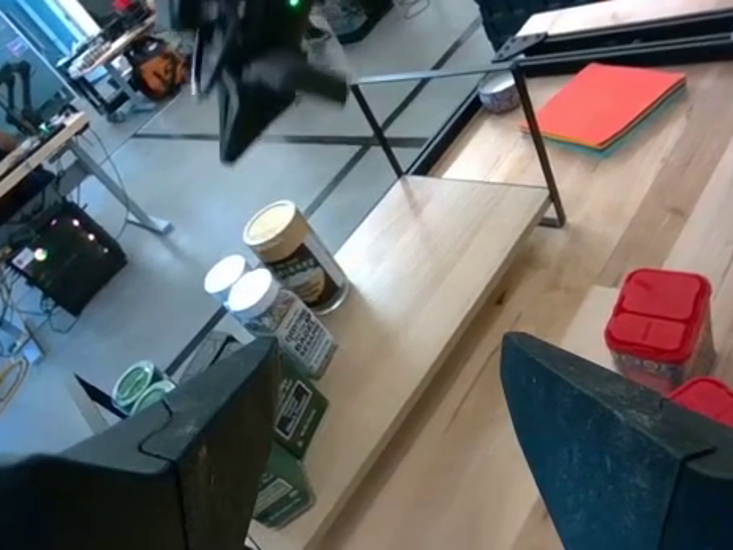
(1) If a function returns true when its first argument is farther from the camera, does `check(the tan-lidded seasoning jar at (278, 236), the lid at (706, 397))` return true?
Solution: yes
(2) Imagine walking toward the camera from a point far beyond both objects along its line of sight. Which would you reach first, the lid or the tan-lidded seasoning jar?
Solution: the tan-lidded seasoning jar
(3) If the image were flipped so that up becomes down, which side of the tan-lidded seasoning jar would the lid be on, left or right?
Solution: right
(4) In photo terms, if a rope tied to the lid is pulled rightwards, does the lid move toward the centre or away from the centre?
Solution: away from the centre
